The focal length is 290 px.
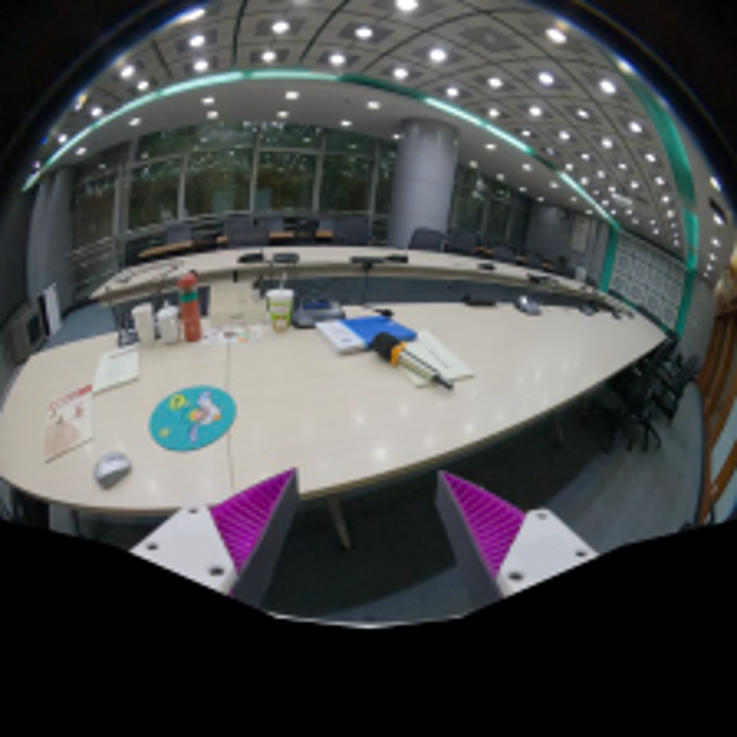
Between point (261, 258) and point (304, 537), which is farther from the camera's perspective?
point (261, 258)

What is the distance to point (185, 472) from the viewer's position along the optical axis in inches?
16.77

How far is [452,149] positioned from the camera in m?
3.486

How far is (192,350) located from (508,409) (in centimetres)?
95.6

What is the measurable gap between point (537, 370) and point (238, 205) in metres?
5.524

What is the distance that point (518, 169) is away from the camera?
4.971m

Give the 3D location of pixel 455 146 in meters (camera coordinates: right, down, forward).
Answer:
(1.420, -3.628, 3.494)

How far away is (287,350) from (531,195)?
983.4 cm

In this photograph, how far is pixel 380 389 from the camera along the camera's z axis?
2.390 ft

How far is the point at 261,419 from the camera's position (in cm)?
58.4

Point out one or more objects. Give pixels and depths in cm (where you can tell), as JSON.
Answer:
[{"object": "long pale curved bench", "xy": [330, 412], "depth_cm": 63.2}, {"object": "small grey computer mouse", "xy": [113, 468]}, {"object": "round blue-green mat", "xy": [192, 419], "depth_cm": 54.1}]

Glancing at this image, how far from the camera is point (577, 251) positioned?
6883mm

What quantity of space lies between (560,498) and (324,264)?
7.418 feet

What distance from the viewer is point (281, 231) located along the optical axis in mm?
3998

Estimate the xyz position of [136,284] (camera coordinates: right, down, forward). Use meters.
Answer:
(-1.655, -0.591, 1.463)

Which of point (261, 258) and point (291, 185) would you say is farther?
point (291, 185)

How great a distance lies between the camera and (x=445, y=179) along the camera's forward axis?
3721 millimetres

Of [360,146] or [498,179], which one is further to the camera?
[498,179]
